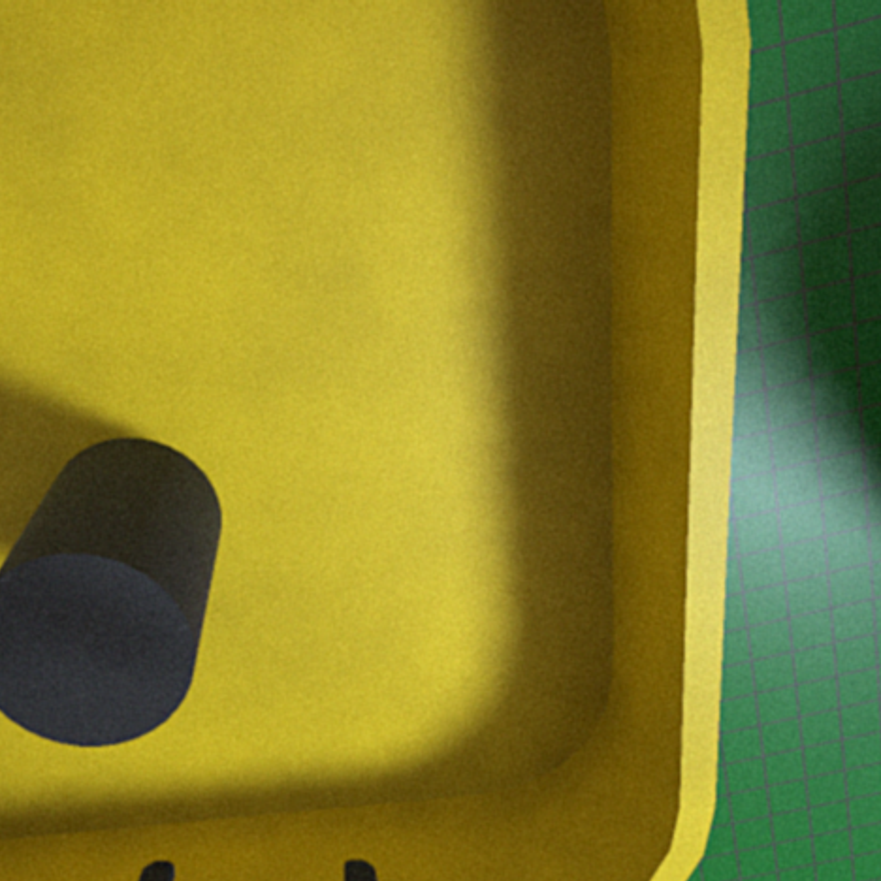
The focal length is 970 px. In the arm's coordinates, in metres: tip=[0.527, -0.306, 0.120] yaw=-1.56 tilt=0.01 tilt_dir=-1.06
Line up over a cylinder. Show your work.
Cylinder: pixel (102, 597)
Where the gripper would land: (278, 573)
Offset right in the image ≈ -0.030 m
Offset up in the image ≈ 0.027 m (measured in the arm's xy plane; from this camera angle, the point appears below the landing spot)
Image right, in the arm's axes = (cos(yaw), sin(yaw)) = (cos(-1.56), sin(-1.56)) = (0.011, -1.000)
Image up, in the arm's axes = (-sin(yaw), cos(yaw)) = (1.000, 0.011)
Move = offset right · image right + offset up · image up = -0.030 · (0.011, -1.000) + 0.027 · (1.000, 0.011) = (0.027, 0.030) m
New position = tip + move = (0.527, -0.306) + (0.027, 0.030) = (0.554, -0.276) m
Distance to move = √(0.027² + 0.030²) = 0.040 m
Lined up to begin with (within 0.02 m)? 0.040 ≥ 0.02, so no
